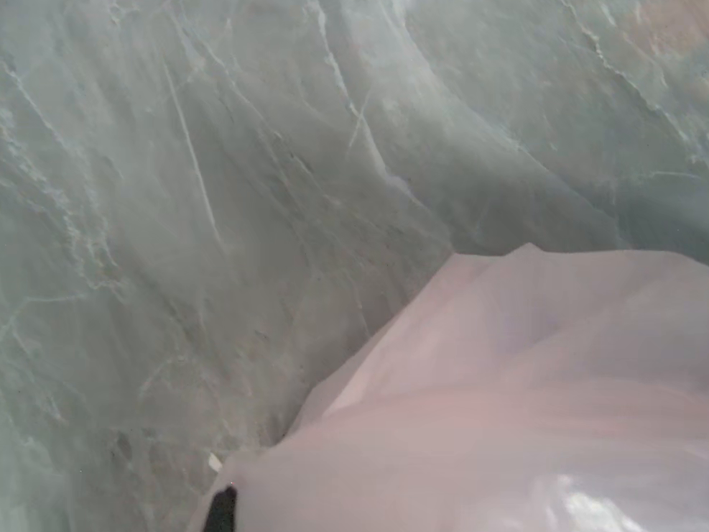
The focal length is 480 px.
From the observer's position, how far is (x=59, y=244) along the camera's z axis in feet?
0.448

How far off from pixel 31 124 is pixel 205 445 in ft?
0.373

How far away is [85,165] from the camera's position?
14.3 cm

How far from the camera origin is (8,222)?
13.0 cm

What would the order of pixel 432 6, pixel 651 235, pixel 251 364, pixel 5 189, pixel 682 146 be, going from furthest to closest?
pixel 682 146 > pixel 651 235 > pixel 432 6 > pixel 251 364 > pixel 5 189

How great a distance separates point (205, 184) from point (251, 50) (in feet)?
0.182

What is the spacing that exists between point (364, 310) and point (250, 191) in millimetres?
61

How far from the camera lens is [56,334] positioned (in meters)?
0.133

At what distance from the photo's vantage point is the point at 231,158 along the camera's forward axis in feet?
0.559

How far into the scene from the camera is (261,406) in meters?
0.165

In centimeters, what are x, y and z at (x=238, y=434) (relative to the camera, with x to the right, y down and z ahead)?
(-4.0, 5.3, 15.9)

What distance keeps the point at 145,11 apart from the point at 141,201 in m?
0.068

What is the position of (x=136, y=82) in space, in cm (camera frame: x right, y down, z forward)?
(-7.7, -6.1, 15.6)

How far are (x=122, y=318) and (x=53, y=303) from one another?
0.85 inches

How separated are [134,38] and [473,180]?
0.153m

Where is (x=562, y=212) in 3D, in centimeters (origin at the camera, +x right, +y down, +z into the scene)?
(9.3, -2.4, 25.4)

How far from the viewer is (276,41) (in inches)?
7.36

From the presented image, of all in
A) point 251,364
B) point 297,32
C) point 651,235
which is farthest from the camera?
point 651,235

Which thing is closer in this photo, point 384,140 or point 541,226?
point 384,140

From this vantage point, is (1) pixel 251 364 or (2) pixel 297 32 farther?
(2) pixel 297 32

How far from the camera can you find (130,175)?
5.93 inches

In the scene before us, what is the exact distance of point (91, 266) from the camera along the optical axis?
5.55 inches

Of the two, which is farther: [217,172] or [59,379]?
[217,172]
